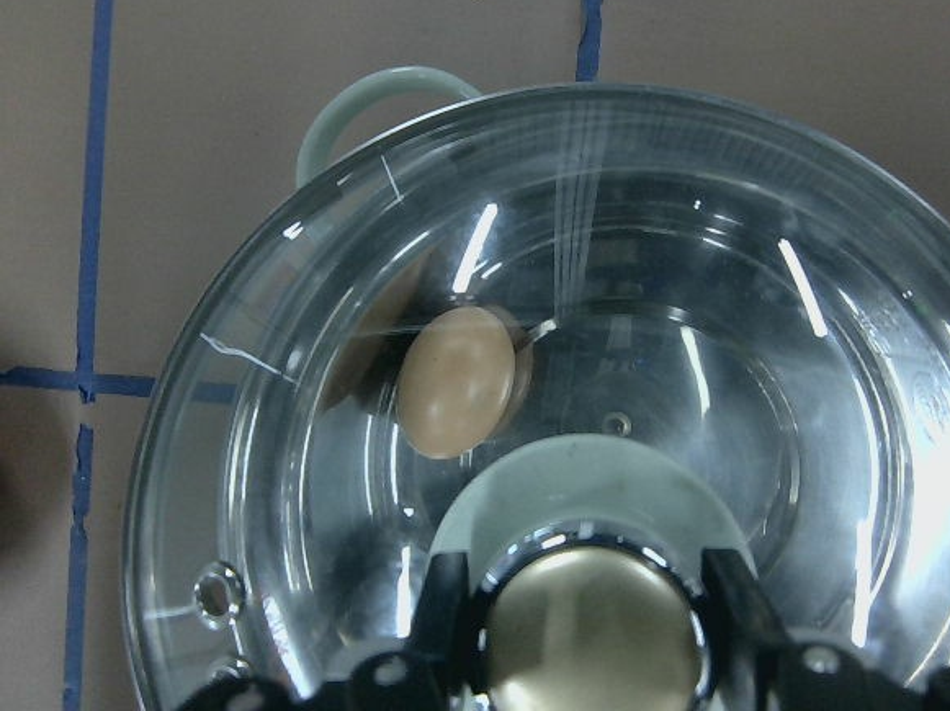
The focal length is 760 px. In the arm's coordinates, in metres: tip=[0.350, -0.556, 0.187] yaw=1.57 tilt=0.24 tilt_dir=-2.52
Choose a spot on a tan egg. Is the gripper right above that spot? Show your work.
Tan egg: at (460, 366)
Where the gripper would land: (582, 592)
Gap right in the image ≈ -0.051 m
Gap up in the image ≈ 0.050 m
Image right, in the arm's axes = (cos(yaw), sin(yaw)) = (cos(1.57), sin(1.57)) = (0.001, 1.000)
Image up, in the arm's axes = (-sin(yaw), cos(yaw)) = (-1.000, 0.001)
Move = gap right × image right + gap up × image up = -0.051 × (0.001, 1.000) + 0.050 × (-1.000, 0.001) = (-0.050, -0.051) m
Goal = tip + move = (0.350, -0.556) + (-0.050, -0.051) = (0.300, -0.607) m
Length of the move = √((-0.050)² + (-0.051)²) = 0.071 m
Lined up (within 0.02 m)? 0.071 ≥ 0.02, so no
